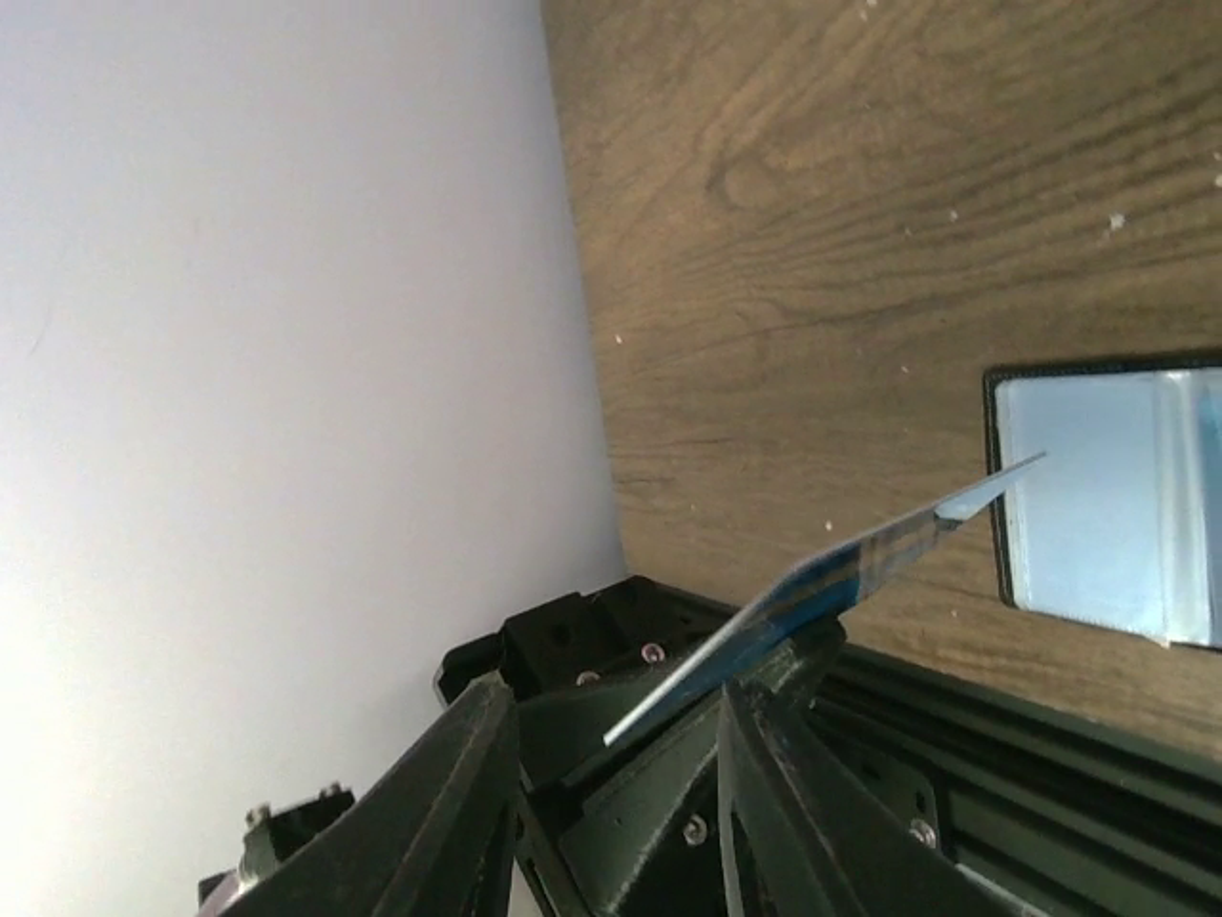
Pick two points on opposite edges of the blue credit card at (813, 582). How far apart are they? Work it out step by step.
Actual span ≈ 1.1 cm
Edge pixels: (802, 563), (832, 614)
Apparent span = sqrt((832 - 802)^2 + (614 - 563)^2) = 59 px
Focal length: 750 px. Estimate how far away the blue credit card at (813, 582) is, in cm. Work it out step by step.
Distance = focal length * actual span / apparent span = 750 * 1.1 / 59 = 14.0 cm
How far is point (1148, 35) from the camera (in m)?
0.24
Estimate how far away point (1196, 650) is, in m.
0.26
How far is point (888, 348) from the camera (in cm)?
36.4
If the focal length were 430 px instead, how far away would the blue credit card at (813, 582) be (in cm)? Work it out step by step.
Distance = focal length * actual span / apparent span = 430 * 1.1 / 59 = 8.0 cm
